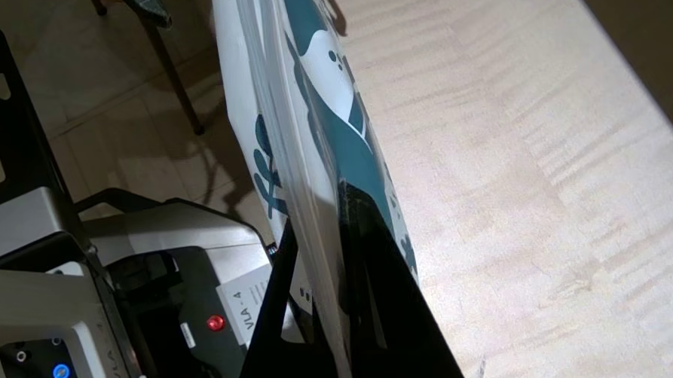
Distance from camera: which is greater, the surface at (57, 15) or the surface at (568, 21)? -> Looking at the surface at (57, 15) and the surface at (568, 21), the one further back is the surface at (57, 15).
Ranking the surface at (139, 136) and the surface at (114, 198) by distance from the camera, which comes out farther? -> Ranking the surface at (139, 136) and the surface at (114, 198) by depth, the farther comes out as the surface at (139, 136).
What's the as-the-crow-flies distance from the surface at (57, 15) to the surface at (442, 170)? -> The real-world distance between the surface at (57, 15) and the surface at (442, 170) is approximately 125.0 cm.
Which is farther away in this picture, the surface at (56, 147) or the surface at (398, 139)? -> Measured from the camera, the farther of the surface at (56, 147) and the surface at (398, 139) is the surface at (56, 147).
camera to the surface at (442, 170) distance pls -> Along the camera's viewing axis, the surface at (442, 170) is 30.1 cm out.
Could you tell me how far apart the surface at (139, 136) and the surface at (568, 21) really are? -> From the surface at (139, 136) to the surface at (568, 21) it is 99.1 cm.
